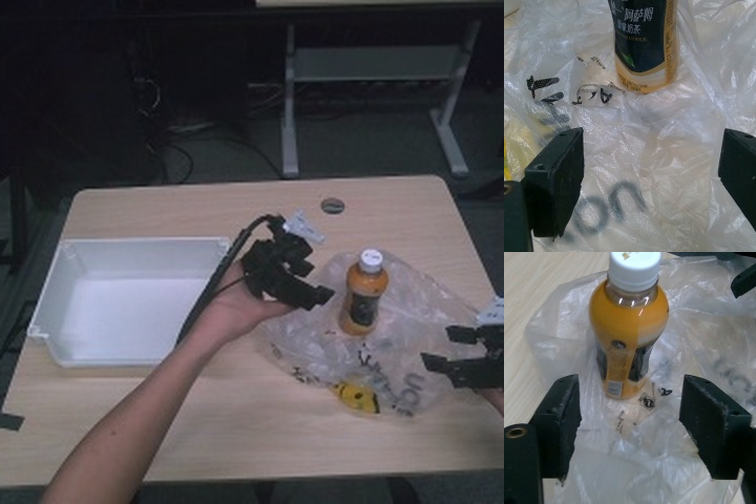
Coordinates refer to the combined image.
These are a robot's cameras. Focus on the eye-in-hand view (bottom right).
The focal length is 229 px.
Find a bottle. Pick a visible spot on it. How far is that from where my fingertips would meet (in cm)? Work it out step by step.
Where the fingertips would meet: pixel (630, 393), depth ≈ 11.4 cm
Bottle: pixel (629, 331), depth ≈ 15.4 cm
Ahead = object depth - fingertip depth = 15.4 - 11.4 = 4.0 cm
Right of the fingertips ≈ 0.3 cm
Down from the fingertips ≈ -3.9 cm
Distance = √(ahead² + right² + down²) = √(4.0² + 0.3² + (-3.9)²) = 5.6 cm
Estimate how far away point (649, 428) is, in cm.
25.2
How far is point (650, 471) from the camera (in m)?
0.233
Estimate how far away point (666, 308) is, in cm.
16.0
